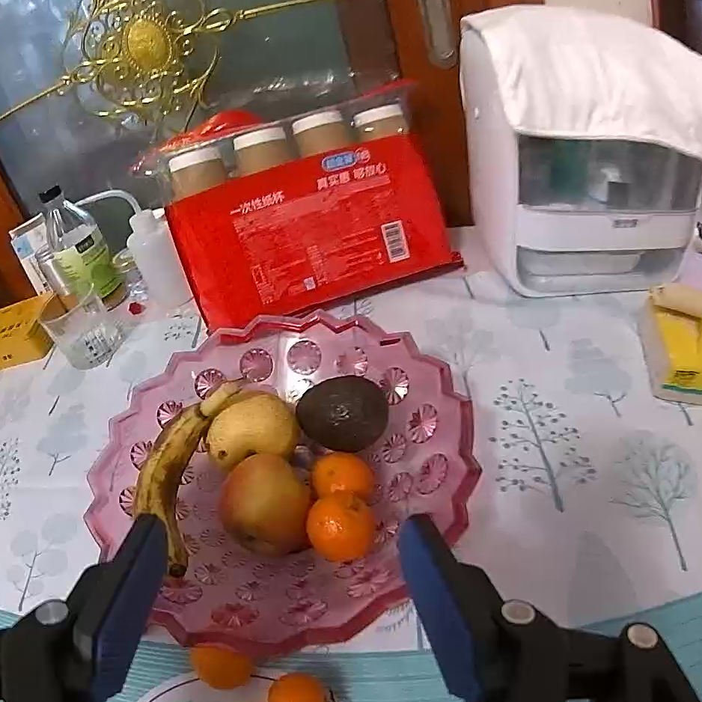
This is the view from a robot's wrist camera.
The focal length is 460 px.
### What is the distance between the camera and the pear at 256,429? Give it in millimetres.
325

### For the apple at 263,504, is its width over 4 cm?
yes

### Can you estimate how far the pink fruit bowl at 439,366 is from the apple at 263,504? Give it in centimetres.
15.5

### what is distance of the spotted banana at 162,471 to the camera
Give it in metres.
0.314

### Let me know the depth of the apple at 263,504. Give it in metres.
0.278

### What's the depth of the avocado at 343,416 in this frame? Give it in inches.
12.5

